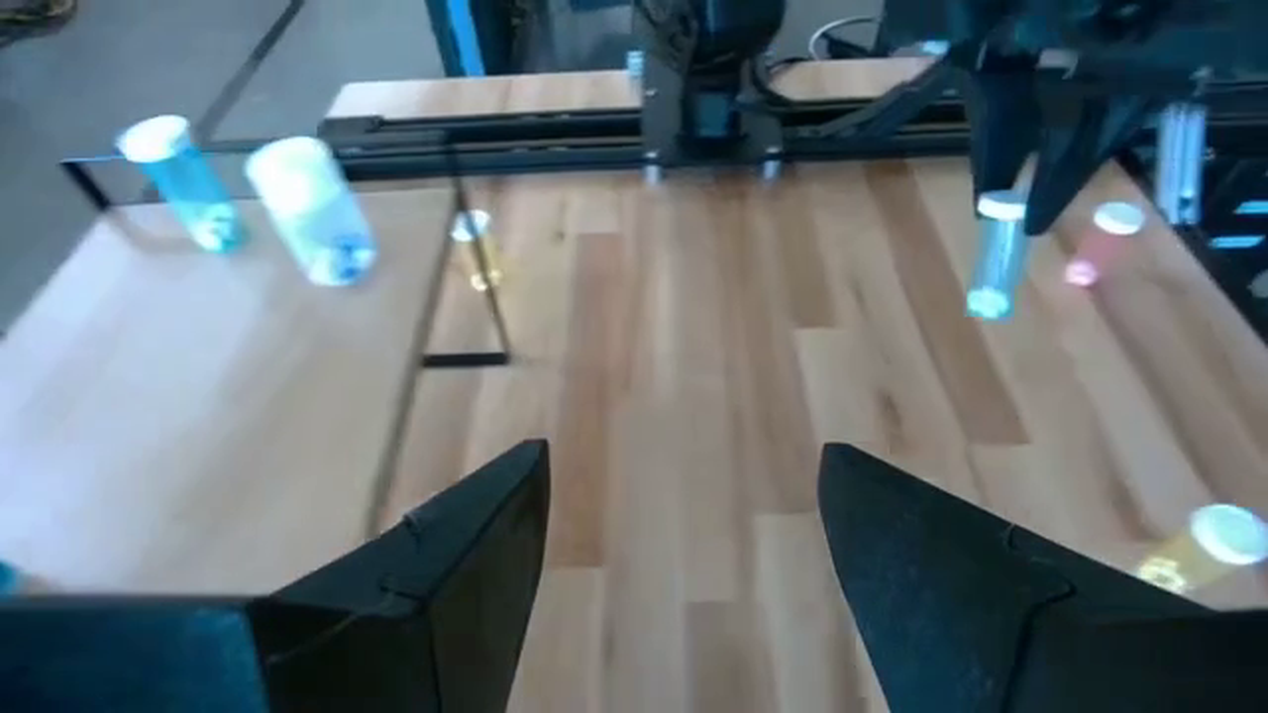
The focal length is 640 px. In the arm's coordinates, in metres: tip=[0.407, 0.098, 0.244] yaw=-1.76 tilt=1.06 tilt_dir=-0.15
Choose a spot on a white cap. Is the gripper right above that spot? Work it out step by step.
White cap: at (1231, 531)
Where the gripper would land: below the picture
Error right in the picture: about 0.252 m
Error up in the picture: about 0.077 m
Picture right, in the arm's axes = (cos(yaw), sin(yaw)) = (cos(-1.76), sin(-1.76)) = (-0.188, -0.982)
Picture up, in the arm's axes = (-sin(yaw), cos(yaw)) = (0.982, -0.188)
Move = error right * picture right + error up * picture up = 0.252 * (-0.188, -0.982) + 0.077 * (0.982, -0.188) = (0.028, -0.262) m
Goal = tip + move = (0.407, 0.098) + (0.028, -0.262) = (0.435, -0.164) m
Distance to move = sqrt(0.028^2 + (-0.262)^2) = 0.263 m
Lined up (within 0.02 m)? 0.263 >= 0.02, so no
